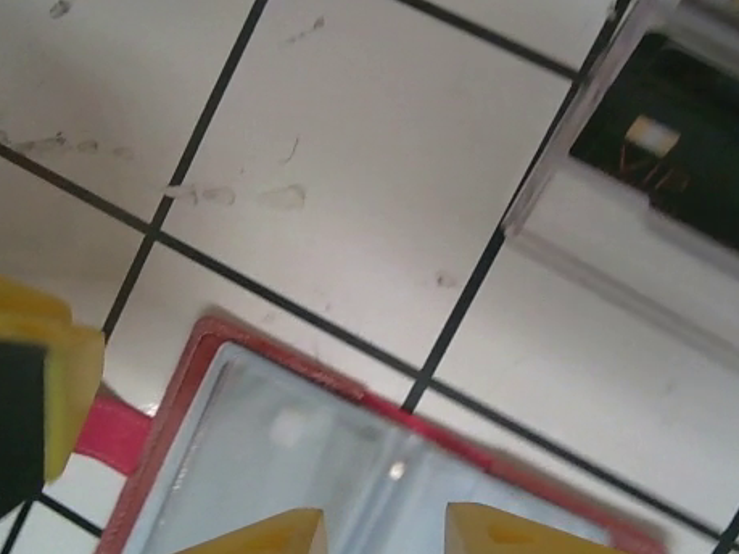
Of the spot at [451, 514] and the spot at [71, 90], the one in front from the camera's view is the spot at [451, 514].
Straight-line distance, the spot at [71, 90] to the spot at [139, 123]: 27 mm.
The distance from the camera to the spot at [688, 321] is 182 mm.
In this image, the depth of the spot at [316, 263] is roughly 200 mm.
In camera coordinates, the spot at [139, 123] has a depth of 209 mm.
